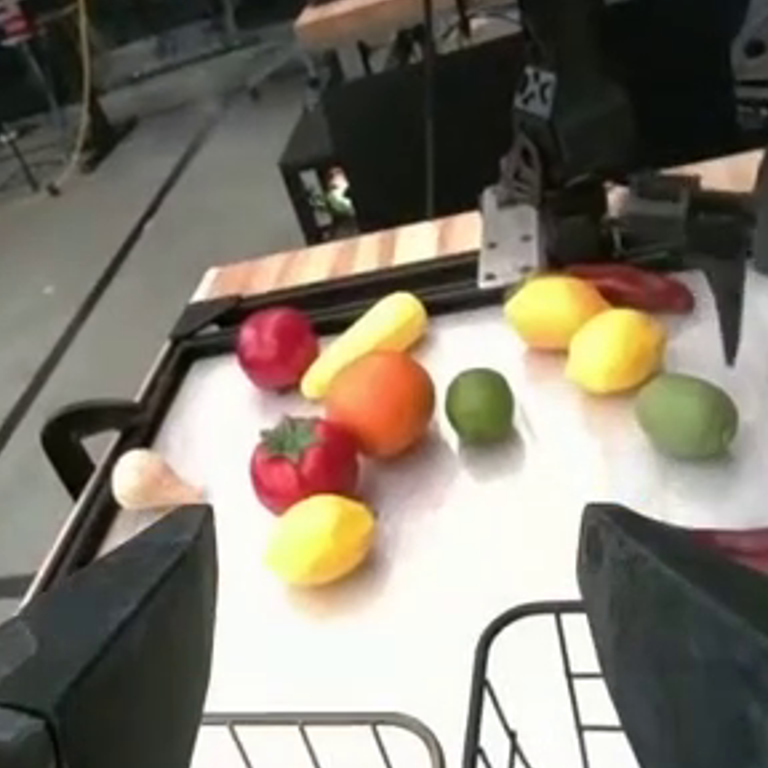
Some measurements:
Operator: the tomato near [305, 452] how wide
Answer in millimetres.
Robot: It's about 69 mm across.
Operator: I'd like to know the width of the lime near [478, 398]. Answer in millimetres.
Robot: 44 mm
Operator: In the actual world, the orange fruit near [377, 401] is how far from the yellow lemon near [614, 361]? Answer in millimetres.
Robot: ~159 mm
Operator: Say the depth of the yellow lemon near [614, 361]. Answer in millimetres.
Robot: I'd estimate 570 mm.
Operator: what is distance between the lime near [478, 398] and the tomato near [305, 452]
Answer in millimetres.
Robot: It comes to 122 mm.
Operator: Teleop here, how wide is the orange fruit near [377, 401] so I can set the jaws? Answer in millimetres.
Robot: About 69 mm.
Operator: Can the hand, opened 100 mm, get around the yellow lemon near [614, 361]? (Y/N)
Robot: Y
